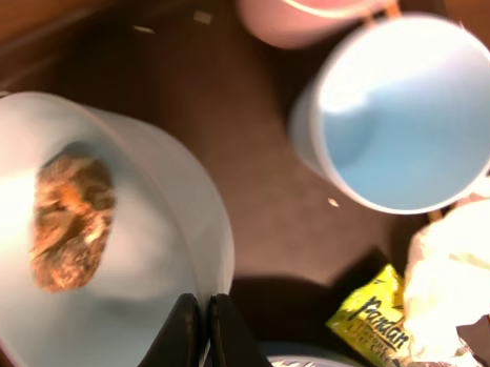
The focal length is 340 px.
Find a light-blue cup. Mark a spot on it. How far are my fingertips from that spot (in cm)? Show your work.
Where the fingertips would meet: at (201, 311), depth ≈ 9.5 cm
Light-blue cup: at (399, 117), depth ≈ 18.3 cm
Forward = object depth - fingertip depth = 18.3 - 9.5 = 8.8 cm
Right of the fingertips ≈ 10.6 cm
Down from the fingertips ≈ -7.3 cm
Distance = √(forward² + right² + down²) = √(8.8² + 10.6² + (-7.3)²) = 15.6 cm
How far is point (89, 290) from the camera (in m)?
0.15
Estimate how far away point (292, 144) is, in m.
0.22
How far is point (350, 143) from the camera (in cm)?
21.5
